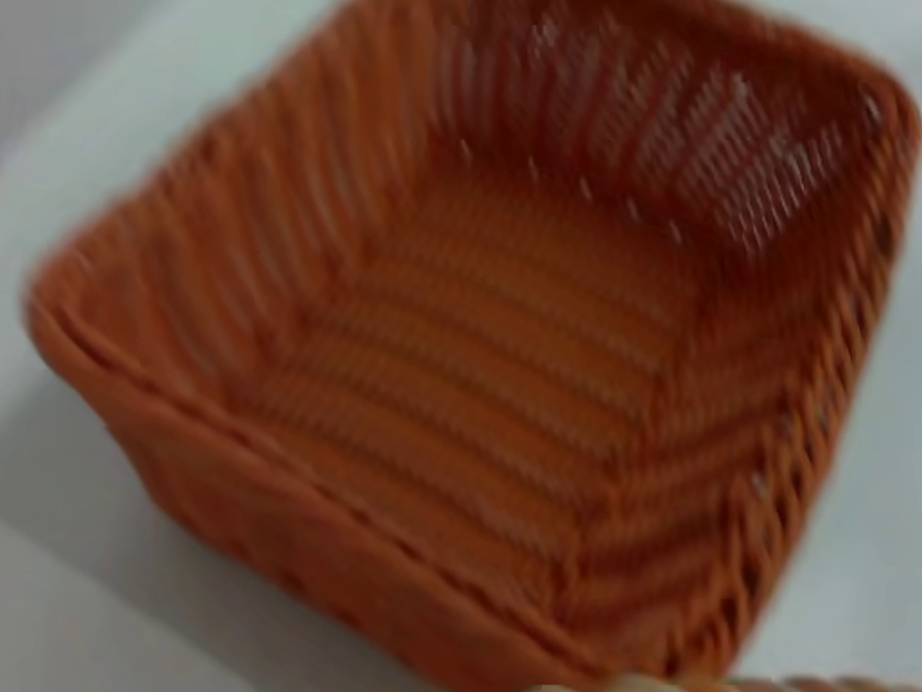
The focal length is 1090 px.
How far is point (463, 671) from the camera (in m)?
0.274
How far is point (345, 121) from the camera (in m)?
0.394
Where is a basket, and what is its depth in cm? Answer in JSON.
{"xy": [479, 330], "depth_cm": 40.4}
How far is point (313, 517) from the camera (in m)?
0.249
